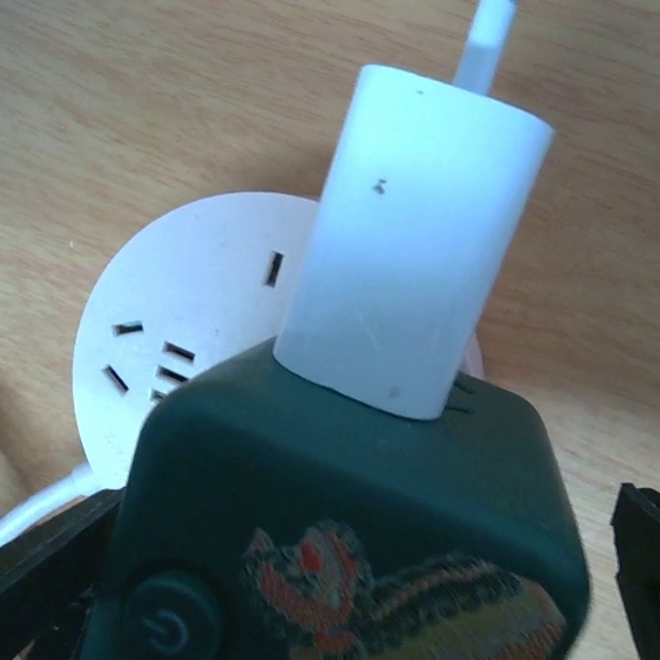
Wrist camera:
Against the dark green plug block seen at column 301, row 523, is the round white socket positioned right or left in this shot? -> Left
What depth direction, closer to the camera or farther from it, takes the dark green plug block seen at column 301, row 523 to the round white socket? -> Farther
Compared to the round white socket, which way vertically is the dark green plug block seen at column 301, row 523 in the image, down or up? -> Down
